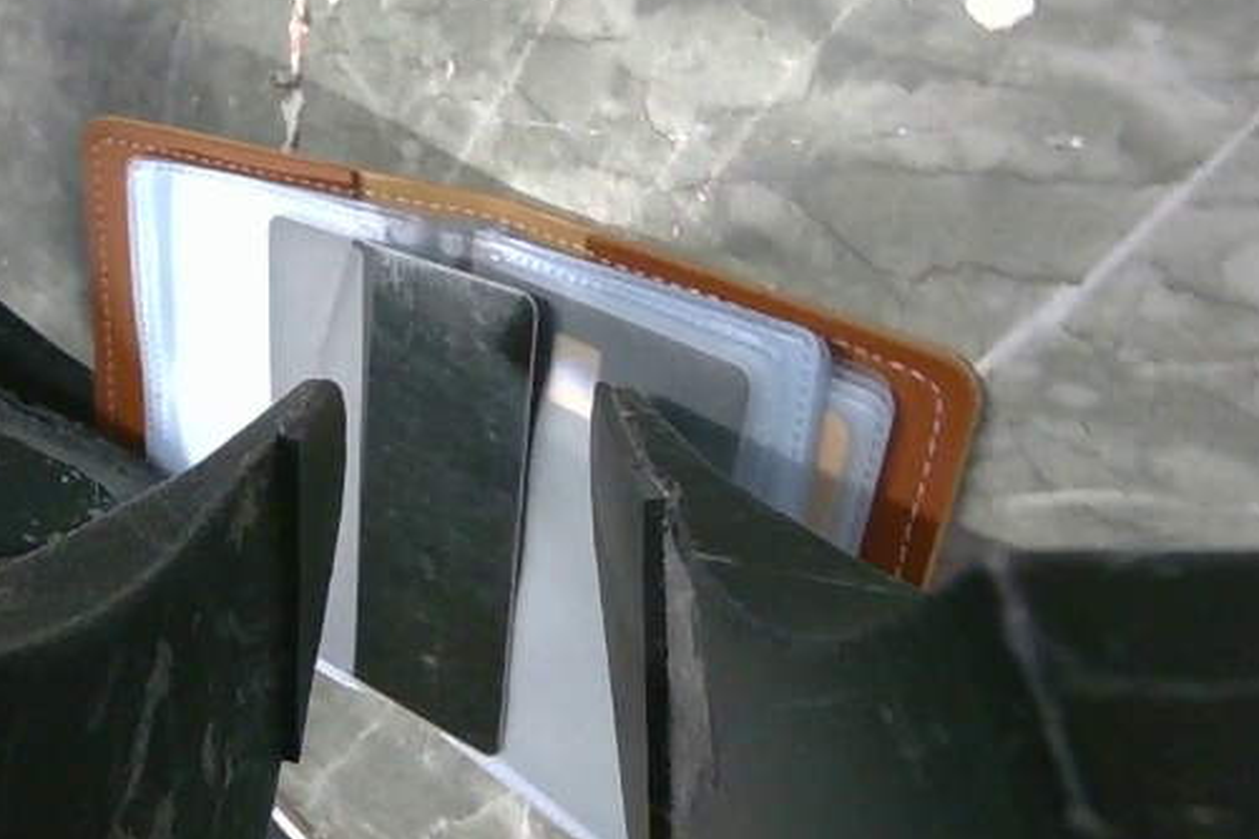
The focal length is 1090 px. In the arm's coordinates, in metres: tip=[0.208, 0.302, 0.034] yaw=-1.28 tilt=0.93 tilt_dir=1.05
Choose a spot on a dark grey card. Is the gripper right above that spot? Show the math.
Dark grey card: at (448, 320)
Spot straight below the gripper: (561, 377)
Gap right in the image ≈ -0.019 m
Gap up in the image ≈ 0.006 m
Image right, in the arm's axes = (cos(yaw), sin(yaw)) = (cos(-1.28), sin(-1.28)) = (0.287, -0.958)
Image up, in the arm's axes = (-sin(yaw), cos(yaw)) = (0.958, 0.287)
Move = gap right · image right + gap up · image up = -0.019 · (0.287, -0.958) + 0.006 · (0.958, 0.287) = (0.000, 0.020) m
New position = tip + move = (0.208, 0.302) + (0.000, 0.020) = (0.208, 0.322) m
Distance to move = √(0.000² + 0.020²) = 0.02000 m
Lined up (within 0.02 m)? 0.02000 ≥ 0.02, so no
